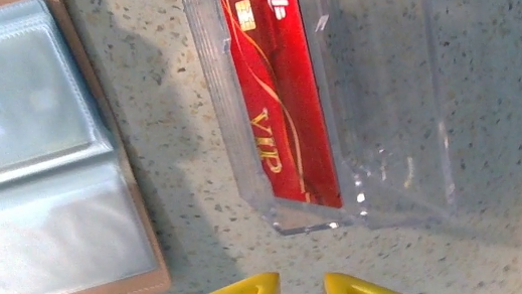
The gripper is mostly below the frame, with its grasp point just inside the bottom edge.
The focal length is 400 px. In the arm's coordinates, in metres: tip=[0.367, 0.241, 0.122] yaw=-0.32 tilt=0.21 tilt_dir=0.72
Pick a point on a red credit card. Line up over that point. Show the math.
Red credit card: at (271, 56)
Spot straight below the gripper: (280, 176)
Gap right in the picture ≈ -0.003 m
Gap up in the picture ≈ 0.051 m
Picture right, in the arm's axes = (cos(yaw), sin(yaw)) = (cos(-0.32), sin(-0.32)) = (0.949, -0.315)
Picture up, in the arm's axes = (-sin(yaw), cos(yaw)) = (0.315, 0.949)
Move = gap right × picture right + gap up × picture up = -0.003 × (0.949, -0.315) + 0.051 × (0.315, 0.949) = (0.013, 0.049) m
Target = tip + move = (0.367, 0.241) + (0.013, 0.049) = (0.380, 0.290) m
Length of the move = √(0.013² + 0.049²) = 0.051 m
Lined up before moving (within 0.02 m)? 0.051 ≥ 0.02, so no
